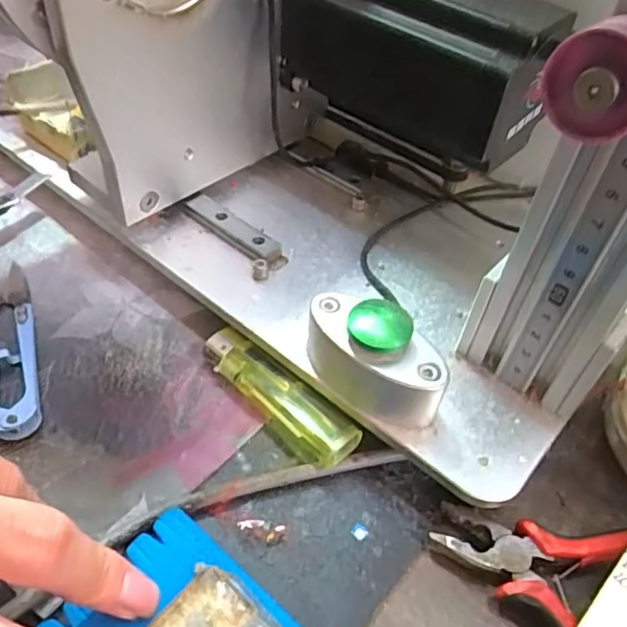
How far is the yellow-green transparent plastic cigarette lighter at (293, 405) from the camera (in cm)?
23.6
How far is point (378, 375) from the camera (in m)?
0.201
